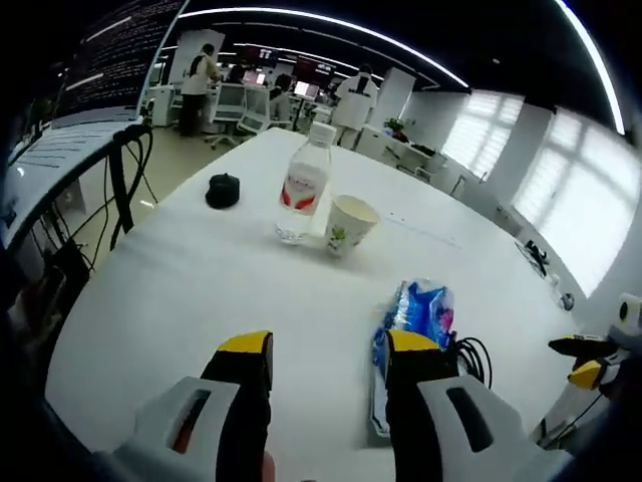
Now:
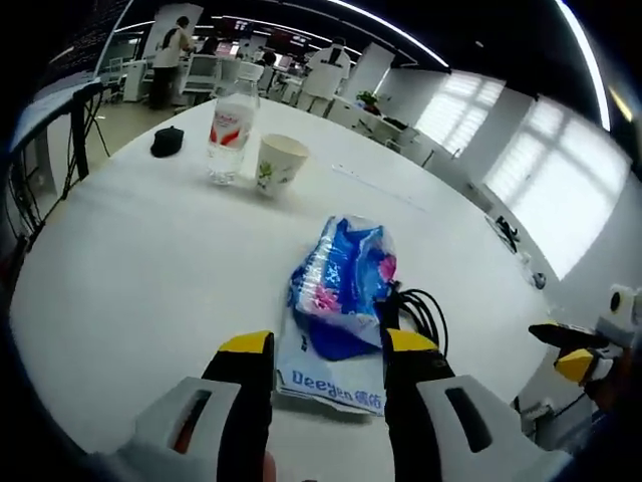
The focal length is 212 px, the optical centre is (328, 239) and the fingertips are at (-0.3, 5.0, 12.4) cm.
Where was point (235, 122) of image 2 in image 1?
[311, 188]
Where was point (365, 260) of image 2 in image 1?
[434, 319]
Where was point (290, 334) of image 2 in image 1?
[379, 388]
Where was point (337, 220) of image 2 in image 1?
[408, 284]
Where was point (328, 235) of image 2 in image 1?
[403, 300]
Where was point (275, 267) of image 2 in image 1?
[353, 329]
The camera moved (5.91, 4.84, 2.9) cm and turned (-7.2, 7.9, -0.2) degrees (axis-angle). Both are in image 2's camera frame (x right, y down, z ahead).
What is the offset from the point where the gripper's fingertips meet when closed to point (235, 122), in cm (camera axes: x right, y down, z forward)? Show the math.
Same point in image 1: (311, 188)
Lens distortion: too large to triangulate
Estimated depth ≈ 21.6 cm
Right of the camera ≈ -11.5 cm
Down from the camera ≈ -14.6 cm
Offset = (right, down, depth) − fingertips = (-11.5, -14.6, 21.6) − (-0.3, 5.0, 12.4) = (-11.2, -19.6, 9.2) cm
Would the fingertips close on that exact spot? no
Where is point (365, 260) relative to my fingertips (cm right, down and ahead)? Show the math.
Same point in image 1: (434, 319)
Lens distortion: too large to triangulate
Estimated depth ≈ 23.2 cm
Right of the camera ≈ 4.2 cm
Down from the camera ≈ 2.3 cm
Offset = (right, down, depth) − fingertips = (4.2, 2.3, 23.2) − (-0.3, 5.0, 12.4) = (4.5, -2.7, 10.8) cm
Would the fingertips close on that exact spot? no
